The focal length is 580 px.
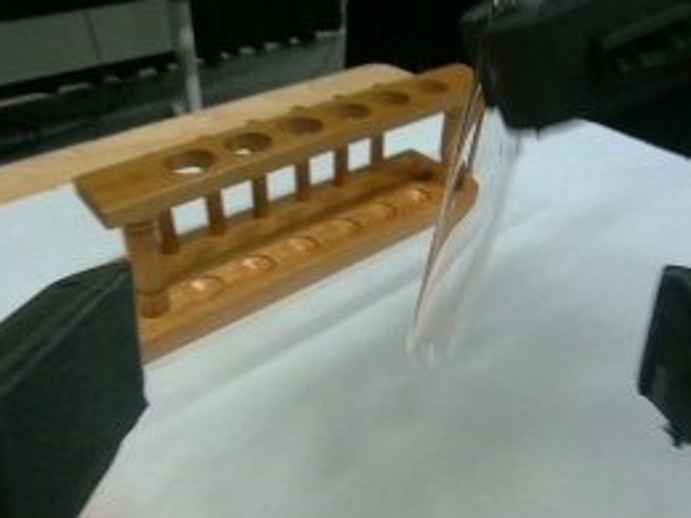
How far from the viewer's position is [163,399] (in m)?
0.254

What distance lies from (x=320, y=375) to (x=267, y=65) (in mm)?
2313

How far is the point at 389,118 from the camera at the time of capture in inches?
11.82

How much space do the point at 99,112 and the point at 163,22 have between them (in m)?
0.436

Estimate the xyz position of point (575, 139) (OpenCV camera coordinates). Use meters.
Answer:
(0.188, -0.098, 0.476)

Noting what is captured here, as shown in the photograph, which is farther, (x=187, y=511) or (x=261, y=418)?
(x=261, y=418)

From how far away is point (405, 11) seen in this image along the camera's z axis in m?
1.338

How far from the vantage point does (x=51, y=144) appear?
5.840 ft

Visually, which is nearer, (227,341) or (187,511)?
(187,511)

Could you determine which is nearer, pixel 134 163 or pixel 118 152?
pixel 134 163

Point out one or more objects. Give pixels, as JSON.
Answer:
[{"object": "tube", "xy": [463, 240]}]

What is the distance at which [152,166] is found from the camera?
246 millimetres

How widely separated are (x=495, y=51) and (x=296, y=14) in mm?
2643

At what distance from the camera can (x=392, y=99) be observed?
0.322m

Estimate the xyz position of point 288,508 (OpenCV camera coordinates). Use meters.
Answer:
(-0.022, 0.094, 0.215)

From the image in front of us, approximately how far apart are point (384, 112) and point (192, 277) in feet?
0.429

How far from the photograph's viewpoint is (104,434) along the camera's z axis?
8.0 centimetres

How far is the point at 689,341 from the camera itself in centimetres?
7.9
